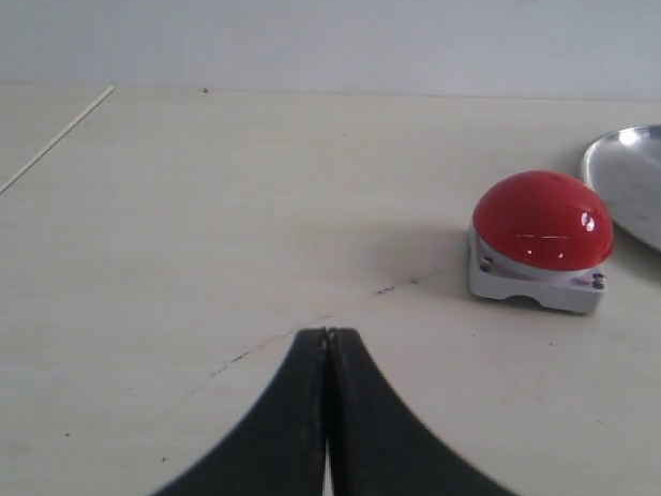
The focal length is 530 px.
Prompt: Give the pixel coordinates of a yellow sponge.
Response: not in view

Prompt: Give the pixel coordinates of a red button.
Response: (542, 221)

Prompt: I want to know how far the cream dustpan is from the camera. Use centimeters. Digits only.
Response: not in the image

